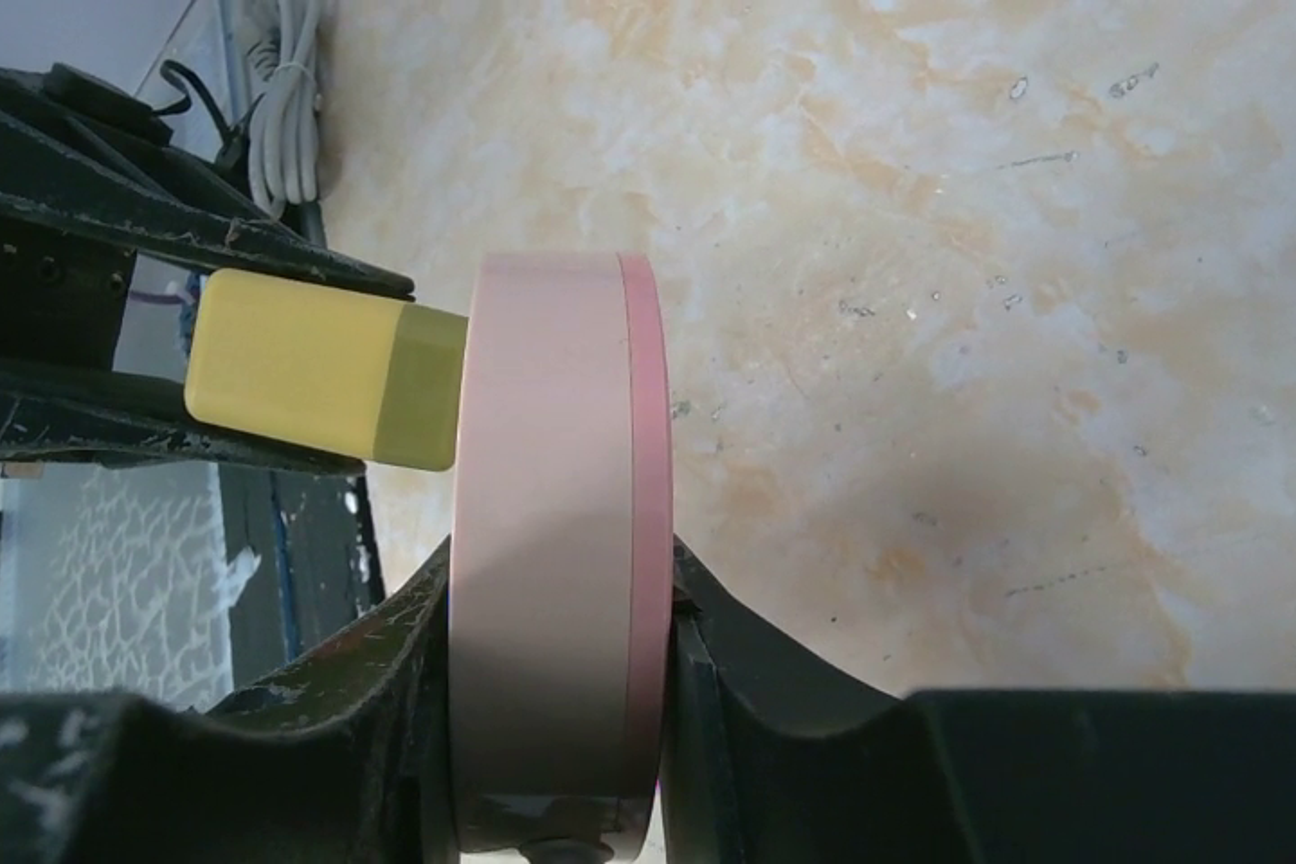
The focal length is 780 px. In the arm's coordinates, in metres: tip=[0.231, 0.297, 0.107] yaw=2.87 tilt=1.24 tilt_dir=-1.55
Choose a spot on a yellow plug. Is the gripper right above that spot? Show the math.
Yellow plug: at (326, 364)
Where the gripper would land: (788, 579)
Gap right in the image: about -0.010 m
Gap up in the image: about 0.024 m
Image right, in the arm's axes = (cos(yaw), sin(yaw)) = (cos(2.87), sin(2.87)) = (-0.963, 0.268)
Image up, in the arm's axes = (-sin(yaw), cos(yaw)) = (-0.268, -0.963)
Move = gap right * image right + gap up * image up = -0.010 * (-0.963, 0.268) + 0.024 * (-0.268, -0.963) = (0.003, -0.026) m
New position = tip + move = (0.231, 0.297) + (0.003, -0.026) = (0.234, 0.271) m
Distance to move = sqrt(0.003^2 + (-0.026)^2) = 0.026 m
Lined up (within 0.02 m)? 0.026 >= 0.02, so no
